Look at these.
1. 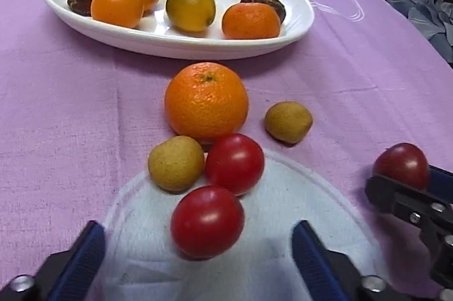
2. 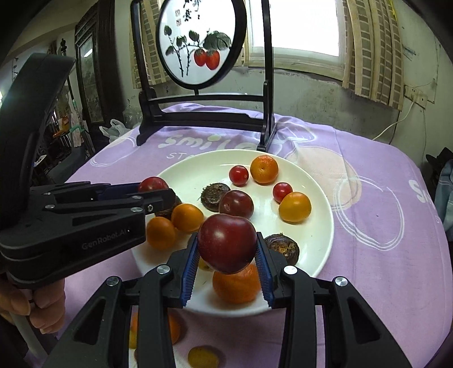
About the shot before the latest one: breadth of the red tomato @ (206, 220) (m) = 0.032
